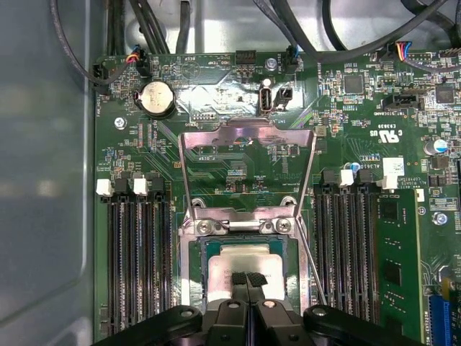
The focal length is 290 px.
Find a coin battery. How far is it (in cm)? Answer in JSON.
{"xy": [158, 97], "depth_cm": 17.2}
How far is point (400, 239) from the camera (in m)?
0.148
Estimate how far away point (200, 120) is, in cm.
17.7
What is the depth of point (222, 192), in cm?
17.4
